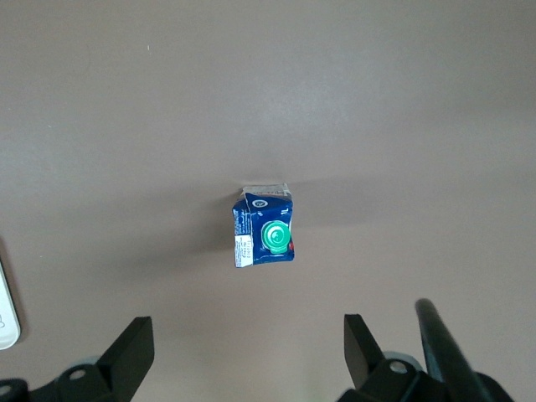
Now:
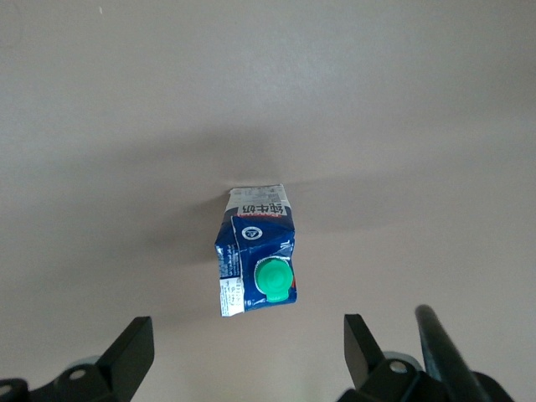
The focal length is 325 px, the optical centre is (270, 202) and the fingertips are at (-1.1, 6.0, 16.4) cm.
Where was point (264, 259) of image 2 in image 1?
[269, 222]
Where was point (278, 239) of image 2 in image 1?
[279, 207]
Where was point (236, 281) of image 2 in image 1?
[247, 238]
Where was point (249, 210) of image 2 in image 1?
[258, 193]
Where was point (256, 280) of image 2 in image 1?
[262, 238]
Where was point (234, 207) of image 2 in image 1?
[246, 192]
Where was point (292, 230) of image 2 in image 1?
[291, 202]
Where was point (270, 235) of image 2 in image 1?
[273, 205]
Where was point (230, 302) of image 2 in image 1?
[243, 255]
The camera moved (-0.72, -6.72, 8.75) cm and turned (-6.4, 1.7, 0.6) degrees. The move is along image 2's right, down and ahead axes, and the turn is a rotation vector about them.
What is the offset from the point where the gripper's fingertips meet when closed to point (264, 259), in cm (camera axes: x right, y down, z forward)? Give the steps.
Match in image 1: (269, 222)
Lens distortion: small
Corrected for the turn = (269, 222) rotated by (6.4, -1.7, -0.6) degrees = (259, 186)
Shift in y = 186 − 259 = -73 px
Pixels from centre = 186 − 202 = -16 px
Depth = (focal length × move down − pixels from centre × move ahead) / shift = (325 × (-6.72) − (-16) × 8.75) / (-73) = (-2184 − (-140)) / (-73) = -2044 / (-73) = 28.0 cm
Right of the camera = (x − centre x) × depth / focal length = (264 − 270) × 28.0 / 325 = -0.5 cm
Down from the camera = (y − centre y) × depth / focal length = (259 − 202) × 28.0 / 325 = 4.9 cm
Offset = (right, down, depth) − fingertips = (-0.5, 4.9, 28.0) − (-1.1, 6.0, 16.4) = (0.6, -1.1, 11.6) cm
Between the fingers? no
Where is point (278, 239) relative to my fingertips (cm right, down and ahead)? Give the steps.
Match in image 1: (279, 207)
Lens distortion: small
Corrected for the turn = (279, 207) rotated by (6.4, -1.7, -0.6) degrees = (269, 171)
Shift in y = 171 − 239 = -68 px
Pixels from centre = 171 − 202 = -31 px
Depth = (focal length × move down − pixels from centre × move ahead) / shift = (325 × (-6.72) − (-31) × 8.75) / (-68) = (-2184 − (-271.25)) / (-68) = -1912.75 / (-68) = 28.1 cm
Right of the camera = (x − centre x) × depth / focal length = (278 − 270) × 28.1 / 325 = 0.7 cm
Down from the camera = (y − centre y) × depth / focal length = (239 − 202) × 28.1 / 325 = 3.2 cm
Offset = (right, down, depth) − fingertips = (0.7, 3.2, 28.1) − (-1.1, 6.0, 16.4) = (1.8, -2.8, 11.7) cm
Between the fingers? no
